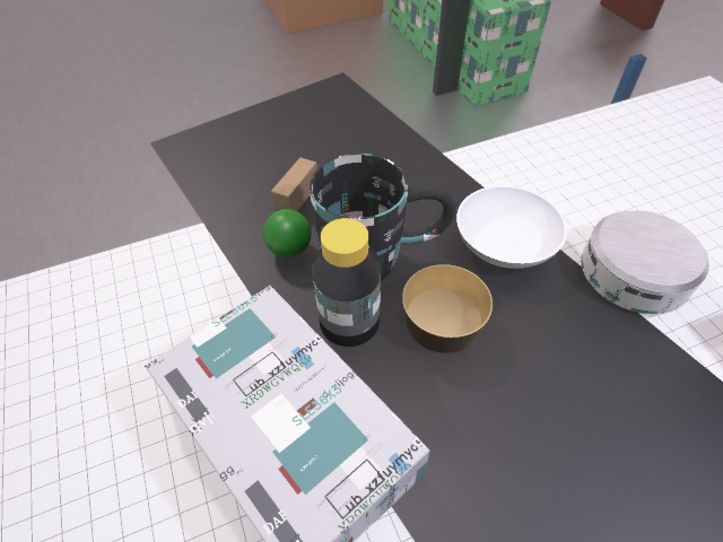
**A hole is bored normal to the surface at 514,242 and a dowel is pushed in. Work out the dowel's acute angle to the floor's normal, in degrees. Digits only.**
0

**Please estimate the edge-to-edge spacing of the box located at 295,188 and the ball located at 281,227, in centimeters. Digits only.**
1.7

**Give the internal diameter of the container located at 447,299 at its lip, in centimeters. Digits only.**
6.3

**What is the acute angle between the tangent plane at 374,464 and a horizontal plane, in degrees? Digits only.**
0

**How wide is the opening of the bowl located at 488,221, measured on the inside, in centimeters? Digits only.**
8.5

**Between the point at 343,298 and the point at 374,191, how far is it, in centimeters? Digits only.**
11.9

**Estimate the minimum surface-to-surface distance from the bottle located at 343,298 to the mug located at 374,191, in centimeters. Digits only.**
0.5

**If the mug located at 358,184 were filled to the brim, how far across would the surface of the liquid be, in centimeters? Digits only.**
6.7

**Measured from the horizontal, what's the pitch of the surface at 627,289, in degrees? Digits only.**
89

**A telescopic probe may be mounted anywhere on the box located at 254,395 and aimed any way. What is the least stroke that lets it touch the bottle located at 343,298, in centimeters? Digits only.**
1.7

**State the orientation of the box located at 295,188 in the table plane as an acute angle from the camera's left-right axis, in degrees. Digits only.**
64

